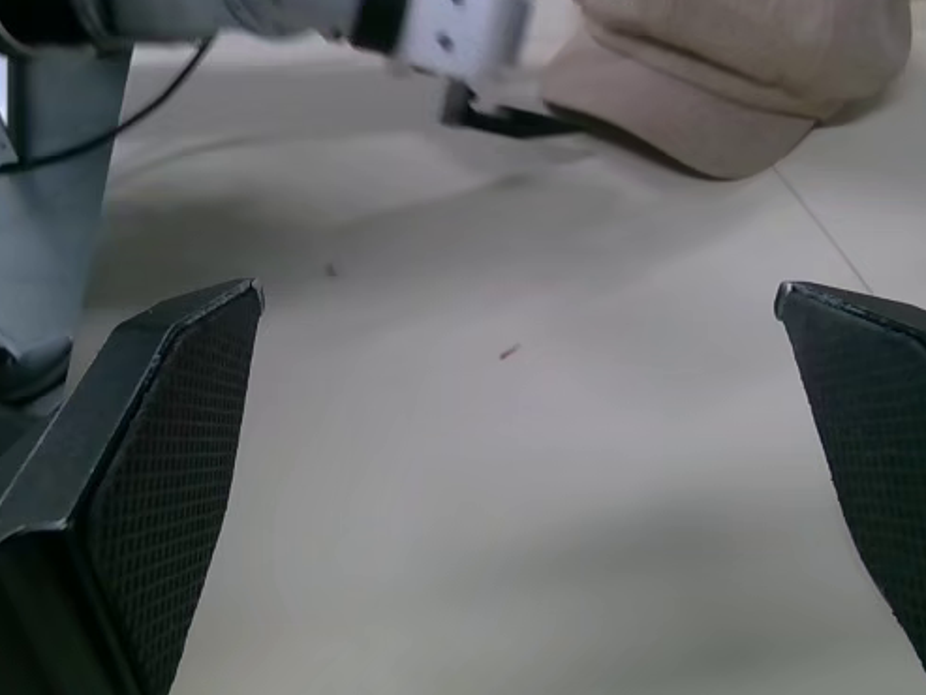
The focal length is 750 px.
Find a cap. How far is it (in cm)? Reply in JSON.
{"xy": [744, 30], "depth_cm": 41.2}
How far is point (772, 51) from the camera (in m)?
0.413
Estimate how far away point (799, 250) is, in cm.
38.5
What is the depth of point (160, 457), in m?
0.068
